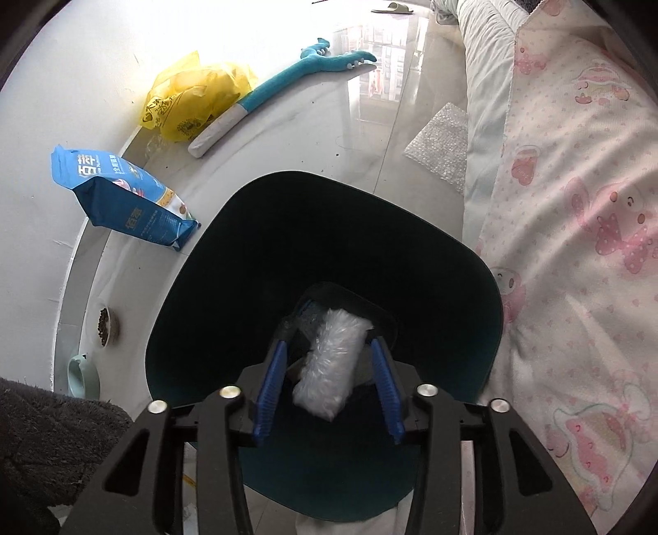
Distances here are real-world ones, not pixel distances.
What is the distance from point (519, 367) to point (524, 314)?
3.1 cm

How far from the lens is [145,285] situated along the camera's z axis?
1.580 feet

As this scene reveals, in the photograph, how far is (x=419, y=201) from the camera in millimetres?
464

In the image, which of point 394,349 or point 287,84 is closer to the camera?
point 394,349

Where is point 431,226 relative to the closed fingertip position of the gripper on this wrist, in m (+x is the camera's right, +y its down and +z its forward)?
(0.066, -0.070, 0.024)

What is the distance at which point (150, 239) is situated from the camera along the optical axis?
0.403 meters

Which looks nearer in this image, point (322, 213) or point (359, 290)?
point (322, 213)

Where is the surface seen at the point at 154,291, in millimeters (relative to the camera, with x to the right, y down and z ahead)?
(-393, 30, 476)

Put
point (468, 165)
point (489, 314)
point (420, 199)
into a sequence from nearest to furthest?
point (489, 314) → point (468, 165) → point (420, 199)

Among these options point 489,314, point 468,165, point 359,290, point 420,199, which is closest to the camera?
point 489,314

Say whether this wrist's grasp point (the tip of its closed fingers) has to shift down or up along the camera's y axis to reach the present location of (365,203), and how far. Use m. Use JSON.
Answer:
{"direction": "up", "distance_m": 0.087}

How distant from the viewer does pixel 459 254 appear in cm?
15.0

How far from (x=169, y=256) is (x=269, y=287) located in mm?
345

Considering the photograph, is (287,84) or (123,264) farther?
(287,84)

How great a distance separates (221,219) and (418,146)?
1.636ft

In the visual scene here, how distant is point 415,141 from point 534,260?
1.636ft

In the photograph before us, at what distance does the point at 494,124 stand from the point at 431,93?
534 millimetres

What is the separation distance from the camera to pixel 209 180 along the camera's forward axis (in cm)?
52.5

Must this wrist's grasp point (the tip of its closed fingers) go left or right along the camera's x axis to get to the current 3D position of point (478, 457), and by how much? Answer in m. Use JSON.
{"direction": "right", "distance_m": 0.048}

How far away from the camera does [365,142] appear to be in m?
0.511

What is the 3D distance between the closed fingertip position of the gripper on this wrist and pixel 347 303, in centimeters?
28.6

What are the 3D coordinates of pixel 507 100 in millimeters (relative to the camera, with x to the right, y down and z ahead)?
(172, -170, 149)

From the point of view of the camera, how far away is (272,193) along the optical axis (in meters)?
0.180

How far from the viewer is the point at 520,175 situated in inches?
5.34

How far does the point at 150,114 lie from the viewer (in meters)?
0.432

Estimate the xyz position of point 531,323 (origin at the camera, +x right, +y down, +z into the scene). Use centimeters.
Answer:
(11.1, 2.5, 10.3)

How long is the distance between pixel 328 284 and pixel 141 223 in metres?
0.365
